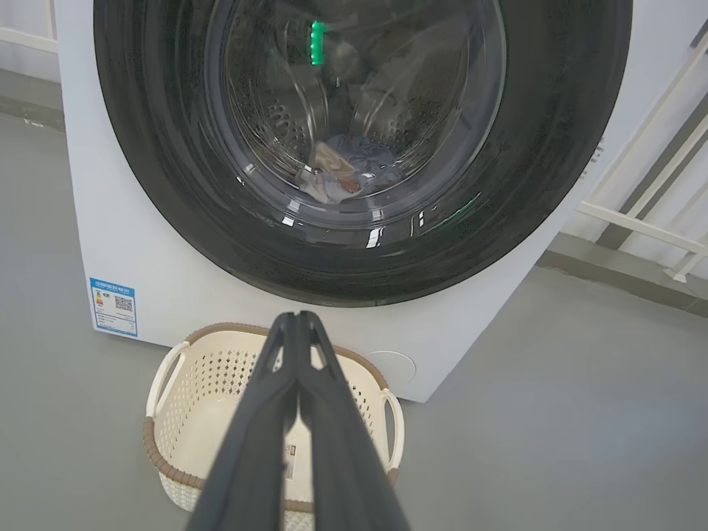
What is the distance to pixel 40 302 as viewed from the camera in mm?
560

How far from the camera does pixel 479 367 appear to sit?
817 mm

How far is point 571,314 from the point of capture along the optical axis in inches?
45.24

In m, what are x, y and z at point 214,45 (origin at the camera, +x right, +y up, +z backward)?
(-0.133, 0.213, -0.323)

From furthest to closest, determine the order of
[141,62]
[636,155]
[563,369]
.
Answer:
[636,155] > [563,369] > [141,62]

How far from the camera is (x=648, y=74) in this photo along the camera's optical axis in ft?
1.16

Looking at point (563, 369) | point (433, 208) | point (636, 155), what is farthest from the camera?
point (636, 155)

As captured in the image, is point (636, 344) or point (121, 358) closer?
point (121, 358)

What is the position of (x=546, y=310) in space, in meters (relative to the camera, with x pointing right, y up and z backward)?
(0.549, -0.128, -1.118)

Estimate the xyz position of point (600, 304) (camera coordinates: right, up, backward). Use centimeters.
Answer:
(79.9, -12.6, -127.5)

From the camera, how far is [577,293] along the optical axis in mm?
1285

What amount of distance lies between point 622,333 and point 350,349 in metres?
0.98

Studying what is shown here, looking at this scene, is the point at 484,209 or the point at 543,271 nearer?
the point at 484,209

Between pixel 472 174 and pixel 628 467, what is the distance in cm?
70.9

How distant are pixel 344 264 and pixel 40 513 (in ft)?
1.49

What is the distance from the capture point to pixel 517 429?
71.6 cm

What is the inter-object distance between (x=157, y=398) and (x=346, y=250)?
0.27 metres

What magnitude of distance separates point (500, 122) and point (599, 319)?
3.437ft

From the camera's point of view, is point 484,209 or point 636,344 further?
point 636,344

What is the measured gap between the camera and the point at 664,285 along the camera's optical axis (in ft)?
4.63

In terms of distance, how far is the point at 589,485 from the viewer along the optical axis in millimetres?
674

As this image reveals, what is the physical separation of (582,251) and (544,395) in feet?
2.64

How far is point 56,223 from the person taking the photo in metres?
0.70
